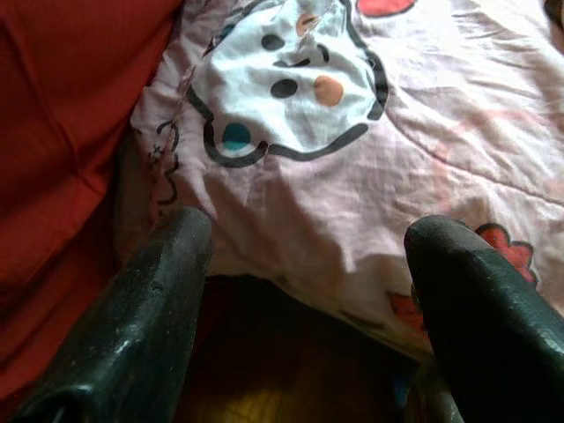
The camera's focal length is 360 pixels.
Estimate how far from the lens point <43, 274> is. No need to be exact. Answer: Estimated at 34 centimeters.
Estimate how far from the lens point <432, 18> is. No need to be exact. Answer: Estimated at 32 centimeters.
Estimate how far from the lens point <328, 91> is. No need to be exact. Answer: Estimated at 30 centimeters.
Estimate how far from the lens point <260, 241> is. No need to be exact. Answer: Estimated at 30 centimeters.
